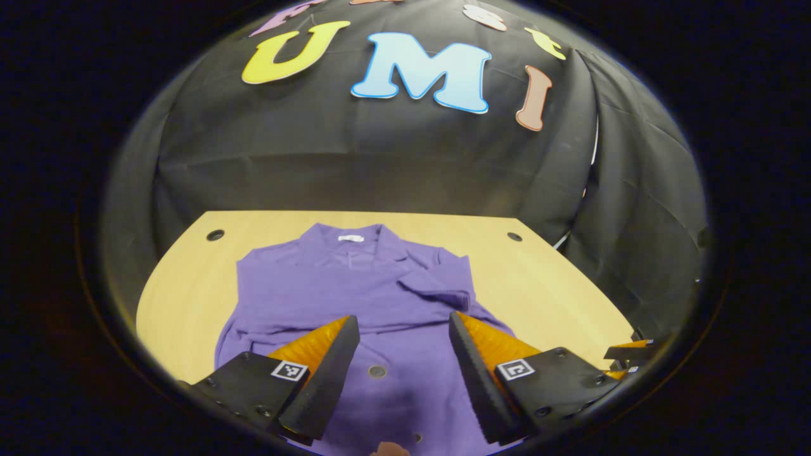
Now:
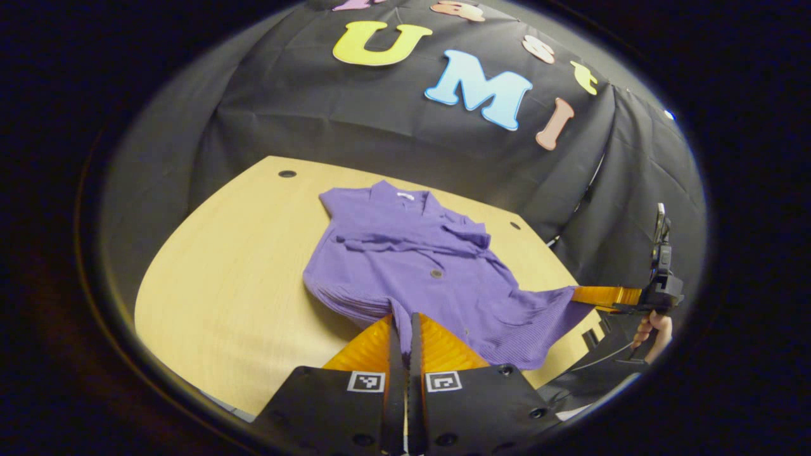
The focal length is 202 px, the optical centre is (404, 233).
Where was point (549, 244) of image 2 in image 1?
[558, 245]
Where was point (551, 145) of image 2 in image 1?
[537, 125]
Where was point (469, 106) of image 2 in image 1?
[415, 94]
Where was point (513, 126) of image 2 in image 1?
[482, 109]
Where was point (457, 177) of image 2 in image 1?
[425, 191]
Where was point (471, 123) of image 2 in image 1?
[423, 116]
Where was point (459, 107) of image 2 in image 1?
[402, 98]
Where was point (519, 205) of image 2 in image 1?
[515, 207]
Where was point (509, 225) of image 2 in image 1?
[507, 237]
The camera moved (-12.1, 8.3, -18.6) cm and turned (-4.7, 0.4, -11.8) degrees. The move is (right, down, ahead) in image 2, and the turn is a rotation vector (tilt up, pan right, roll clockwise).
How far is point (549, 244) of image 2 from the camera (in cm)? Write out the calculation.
Same point in image 1: (558, 245)
Lens distortion: too large to triangulate
Estimated depth ~ 92.9 cm
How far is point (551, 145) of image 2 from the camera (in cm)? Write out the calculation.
Same point in image 1: (537, 125)
Lens distortion: too large to triangulate
Estimated depth ~ 57.9 cm
